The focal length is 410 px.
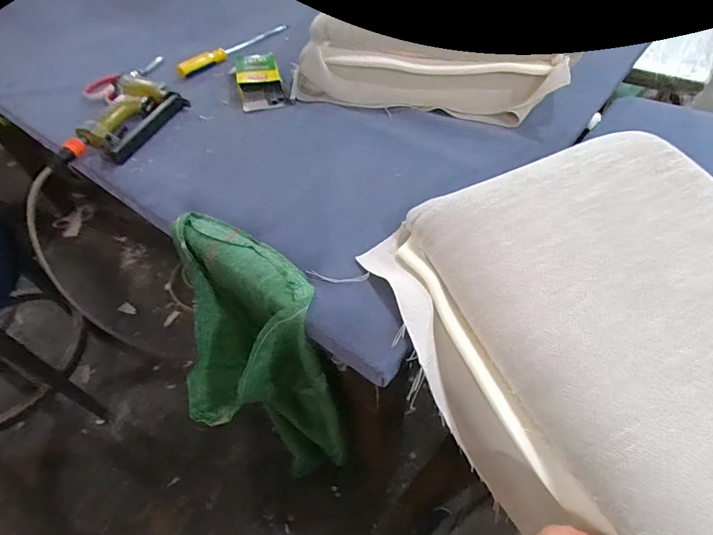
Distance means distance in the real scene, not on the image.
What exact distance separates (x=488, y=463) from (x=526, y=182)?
1.017ft

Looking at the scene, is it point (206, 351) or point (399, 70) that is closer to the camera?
point (206, 351)

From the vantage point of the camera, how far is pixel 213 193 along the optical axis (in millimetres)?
575

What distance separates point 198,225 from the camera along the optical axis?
535 millimetres

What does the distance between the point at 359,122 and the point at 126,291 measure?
1169 mm

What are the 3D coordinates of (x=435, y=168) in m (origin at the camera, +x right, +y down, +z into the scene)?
(0.114, -0.144, 0.586)

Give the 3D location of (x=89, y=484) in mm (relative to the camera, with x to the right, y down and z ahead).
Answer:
(-713, 579, 1083)

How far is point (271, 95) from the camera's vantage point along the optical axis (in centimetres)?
72.6

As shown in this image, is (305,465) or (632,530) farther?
(305,465)

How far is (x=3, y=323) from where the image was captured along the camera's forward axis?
1291 mm

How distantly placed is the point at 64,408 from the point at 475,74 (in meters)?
1.28

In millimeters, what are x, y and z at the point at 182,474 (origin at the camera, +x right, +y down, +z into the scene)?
(-481, 574, 1123)

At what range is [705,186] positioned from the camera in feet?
1.57

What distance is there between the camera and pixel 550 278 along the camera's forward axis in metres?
0.41

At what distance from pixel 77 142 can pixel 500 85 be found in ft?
2.29

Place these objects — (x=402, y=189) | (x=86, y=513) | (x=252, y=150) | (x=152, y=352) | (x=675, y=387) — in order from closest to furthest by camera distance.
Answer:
(x=675, y=387), (x=402, y=189), (x=252, y=150), (x=86, y=513), (x=152, y=352)

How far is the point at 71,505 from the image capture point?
1.05 m

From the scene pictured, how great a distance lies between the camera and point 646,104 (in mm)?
725

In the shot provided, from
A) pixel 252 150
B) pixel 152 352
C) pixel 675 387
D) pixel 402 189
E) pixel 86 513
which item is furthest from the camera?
pixel 152 352

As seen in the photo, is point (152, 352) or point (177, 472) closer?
point (177, 472)

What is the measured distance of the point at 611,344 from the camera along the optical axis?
368 mm

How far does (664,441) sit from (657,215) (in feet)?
0.83

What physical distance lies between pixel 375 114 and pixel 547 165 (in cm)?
30.5
